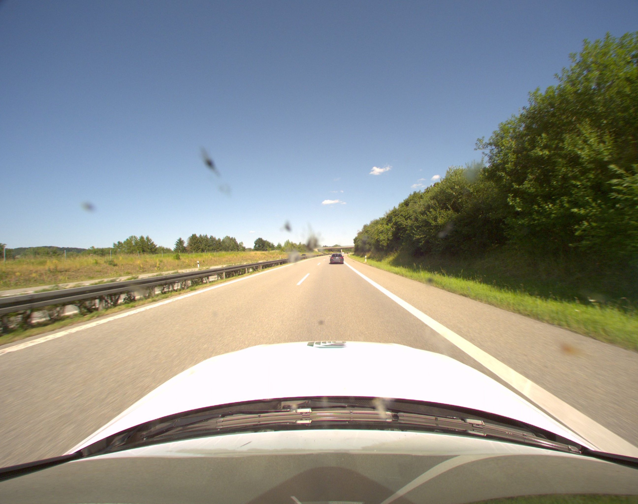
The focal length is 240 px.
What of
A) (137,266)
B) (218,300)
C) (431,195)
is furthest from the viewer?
(137,266)

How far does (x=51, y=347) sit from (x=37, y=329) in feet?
5.23

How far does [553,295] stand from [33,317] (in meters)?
14.6

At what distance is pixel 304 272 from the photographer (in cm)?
1854

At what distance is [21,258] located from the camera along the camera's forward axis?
2286 cm

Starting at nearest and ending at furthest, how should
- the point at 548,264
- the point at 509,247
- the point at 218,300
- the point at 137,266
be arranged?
the point at 218,300 → the point at 548,264 → the point at 509,247 → the point at 137,266

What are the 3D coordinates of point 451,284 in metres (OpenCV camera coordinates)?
(5.24, 1.37, 9.77)

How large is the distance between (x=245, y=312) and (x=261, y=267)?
17.3 m

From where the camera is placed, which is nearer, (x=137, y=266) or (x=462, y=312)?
(x=462, y=312)

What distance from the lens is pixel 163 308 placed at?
21.5 feet

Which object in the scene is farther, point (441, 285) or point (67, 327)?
point (441, 285)

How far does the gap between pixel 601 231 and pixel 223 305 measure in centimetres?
1087

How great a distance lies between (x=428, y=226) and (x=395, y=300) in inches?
499

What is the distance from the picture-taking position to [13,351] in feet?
12.1

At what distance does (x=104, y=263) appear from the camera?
2659 cm

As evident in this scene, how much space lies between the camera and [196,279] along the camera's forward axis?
12.5m

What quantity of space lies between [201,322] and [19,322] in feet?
12.4

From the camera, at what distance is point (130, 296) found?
7.95m

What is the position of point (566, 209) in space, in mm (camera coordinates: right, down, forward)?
(8548, -1442, 8415)

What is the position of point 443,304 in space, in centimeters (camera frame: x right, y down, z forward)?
(345, 152, 684)

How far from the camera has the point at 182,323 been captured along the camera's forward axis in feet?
17.0

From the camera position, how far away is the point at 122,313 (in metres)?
6.09

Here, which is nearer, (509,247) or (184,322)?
(184,322)
